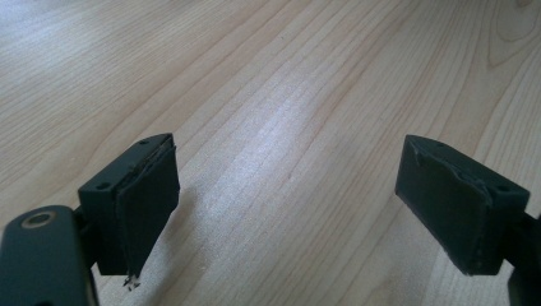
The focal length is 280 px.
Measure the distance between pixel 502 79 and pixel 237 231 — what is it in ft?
0.552

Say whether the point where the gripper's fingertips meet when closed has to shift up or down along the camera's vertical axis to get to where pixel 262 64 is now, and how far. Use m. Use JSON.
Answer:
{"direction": "up", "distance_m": 0.050}

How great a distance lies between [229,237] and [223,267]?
1.1 cm

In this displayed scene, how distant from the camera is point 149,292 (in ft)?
0.321

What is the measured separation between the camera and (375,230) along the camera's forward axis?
113 millimetres

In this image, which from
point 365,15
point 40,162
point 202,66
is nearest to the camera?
point 40,162

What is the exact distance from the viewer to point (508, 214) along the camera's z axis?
6.5 centimetres

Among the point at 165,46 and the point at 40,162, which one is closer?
the point at 40,162

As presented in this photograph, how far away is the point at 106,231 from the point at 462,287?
12.4 centimetres

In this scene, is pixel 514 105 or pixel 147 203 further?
pixel 514 105

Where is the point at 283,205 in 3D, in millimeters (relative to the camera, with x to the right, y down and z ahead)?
(5, 22, 115)

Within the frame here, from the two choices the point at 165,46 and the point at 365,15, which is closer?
the point at 165,46

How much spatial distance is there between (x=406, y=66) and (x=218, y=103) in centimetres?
10.7

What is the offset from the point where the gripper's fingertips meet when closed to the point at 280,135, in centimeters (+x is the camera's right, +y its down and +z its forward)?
(-0.5, -1.0, 1.8)

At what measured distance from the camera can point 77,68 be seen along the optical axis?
13.9 cm

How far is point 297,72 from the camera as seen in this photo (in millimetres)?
148

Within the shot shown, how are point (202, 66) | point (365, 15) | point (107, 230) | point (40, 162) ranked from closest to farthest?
1. point (107, 230)
2. point (40, 162)
3. point (202, 66)
4. point (365, 15)

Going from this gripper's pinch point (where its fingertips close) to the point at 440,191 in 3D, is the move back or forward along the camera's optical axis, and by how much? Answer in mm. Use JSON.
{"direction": "back", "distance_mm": 32}

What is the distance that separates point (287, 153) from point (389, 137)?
0.167 feet

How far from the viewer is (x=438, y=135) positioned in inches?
5.35

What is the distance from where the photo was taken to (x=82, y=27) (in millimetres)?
151

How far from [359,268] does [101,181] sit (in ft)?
0.304

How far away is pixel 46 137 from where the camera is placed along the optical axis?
12.1 centimetres

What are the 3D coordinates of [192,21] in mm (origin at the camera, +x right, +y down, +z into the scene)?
(-46, -77, 160)

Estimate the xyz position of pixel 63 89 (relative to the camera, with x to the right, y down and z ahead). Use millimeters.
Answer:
(-100, -31, 132)

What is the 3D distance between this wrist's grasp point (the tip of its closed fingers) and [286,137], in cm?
2.1

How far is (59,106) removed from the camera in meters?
0.128
